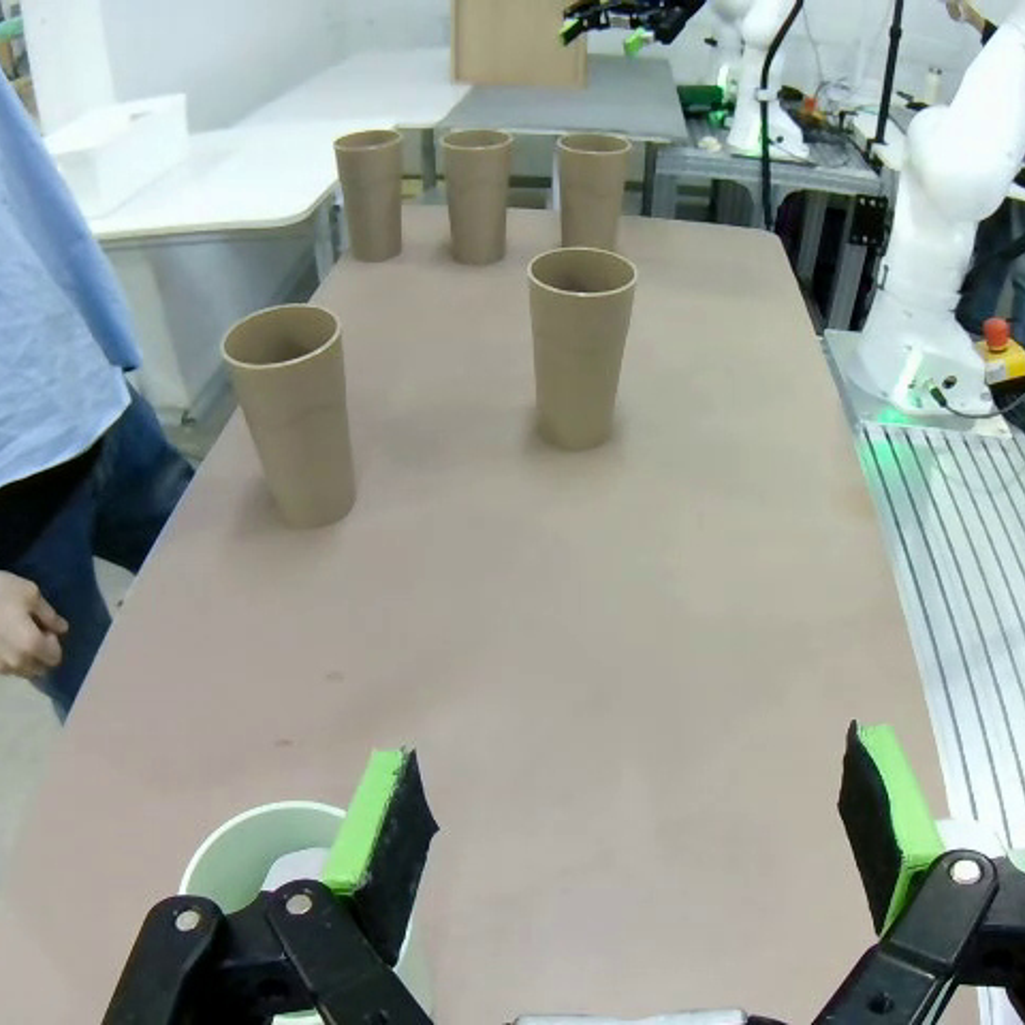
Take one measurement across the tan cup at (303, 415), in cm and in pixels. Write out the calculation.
Physical span ≈ 7.3 cm
Edges: (249, 423), (347, 409)
Span in the image = √((347 - 249)² + (423 - 409)²) = 99 px
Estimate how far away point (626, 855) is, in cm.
42.0
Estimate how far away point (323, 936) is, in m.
0.09
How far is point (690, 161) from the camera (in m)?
1.91
